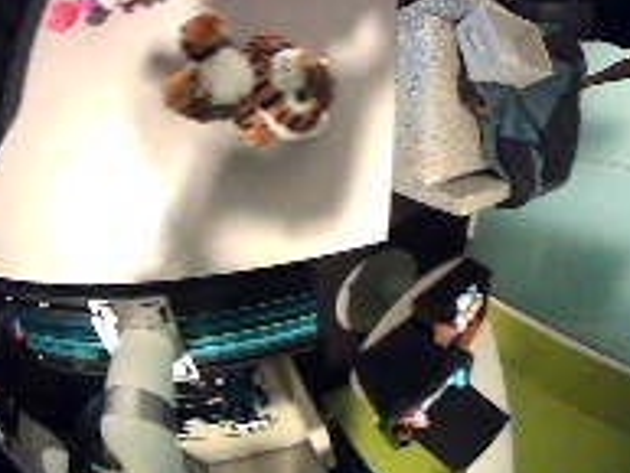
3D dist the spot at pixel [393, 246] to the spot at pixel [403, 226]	14 cm
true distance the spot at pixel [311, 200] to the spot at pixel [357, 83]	17 cm
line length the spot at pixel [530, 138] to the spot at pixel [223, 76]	117 cm
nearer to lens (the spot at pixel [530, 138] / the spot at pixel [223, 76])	the spot at pixel [223, 76]
